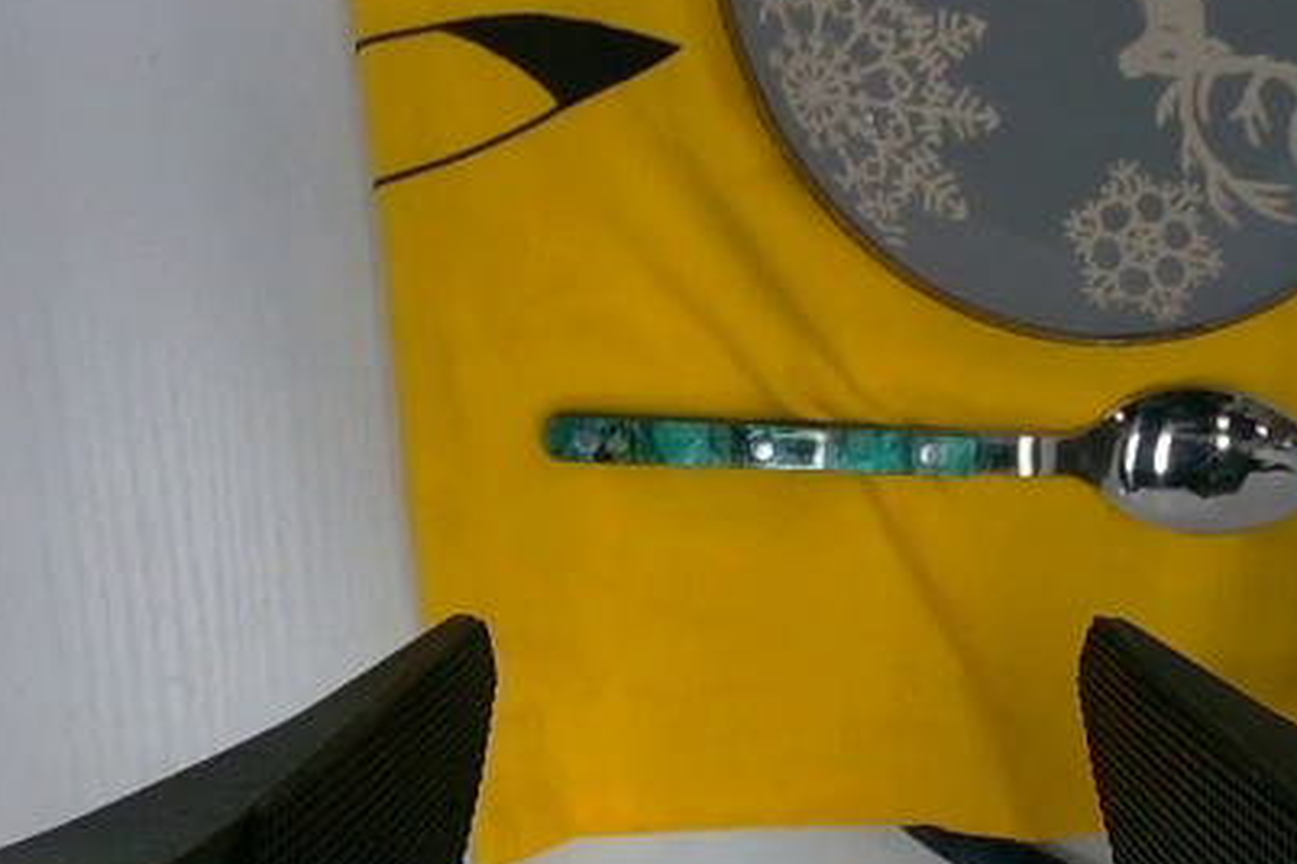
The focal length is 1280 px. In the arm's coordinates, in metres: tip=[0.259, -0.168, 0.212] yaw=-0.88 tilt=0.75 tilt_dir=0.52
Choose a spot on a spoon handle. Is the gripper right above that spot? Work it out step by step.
Spoon handle: pixel (574, 438)
Where the gripper would land: (678, 468)
Offset right in the image ≈ -0.027 m
Offset up in the image ≈ 0.008 m
Image right, in the arm's axes = (cos(yaw), sin(yaw)) = (cos(-0.88), sin(-0.88)) = (0.637, -0.771)
Image up, in the arm's axes = (-sin(yaw), cos(yaw)) = (0.771, 0.637)
Move = offset right * image right + offset up * image up = -0.027 * (0.637, -0.771) + 0.008 * (0.771, 0.637) = (-0.011, 0.026) m
Target = tip + move = (0.259, -0.168) + (-0.011, 0.026) = (0.248, -0.142) m
Length of the move = sqrt((-0.011)^2 + 0.026^2) = 0.028 m
Lined up (within 0.02 m)? 0.028 >= 0.02, so no
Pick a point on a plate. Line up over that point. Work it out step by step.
Plate: pixel (1114, 8)
Where the gripper would land: (678, 468)
Offset right in the image ≈ 0.116 m
Offset up in the image ≈ 0.120 m
Image right, in the arm's axes = (cos(yaw), sin(yaw)) = (cos(-0.88), sin(-0.88)) = (0.637, -0.771)
Image up, in the arm's axes = (-sin(yaw), cos(yaw)) = (0.771, 0.637)
Move = offset right * image right + offset up * image up = 0.116 * (0.637, -0.771) + 0.120 * (0.771, 0.637) = (0.166, -0.013) m
Target = tip + move = (0.259, -0.168) + (0.166, -0.013) = (0.425, -0.181) m
Length of the move = sqrt(0.166^2 + (-0.013)^2) = 0.167 m
Lined up before moving (within 0.02 m)? 0.167 >= 0.02, so no
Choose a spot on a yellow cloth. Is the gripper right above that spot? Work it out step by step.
Yellow cloth: pixel (732, 648)
Where the gripper would land: (678, 468)
Offset right in the image ≈ 0.014 m
Offset up in the image ≈ -0.051 m
Image right, in the arm's axes = (cos(yaw), sin(yaw)) = (cos(-0.88), sin(-0.88)) = (0.637, -0.771)
Image up, in the arm's axes = (-sin(yaw), cos(yaw)) = (0.771, 0.637)
Move = offset right * image right + offset up * image up = 0.014 * (0.637, -0.771) + (-0.051) * (0.771, 0.637) = (-0.030, -0.043) m
Target = tip + move = (0.259, -0.168) + (-0.030, -0.043) = (0.229, -0.211) m
Length of the move = sqrt((-0.030)^2 + (-0.043)^2) = 0.052 m
Lined up (within 0.02 m)? 0.052 >= 0.02, so no
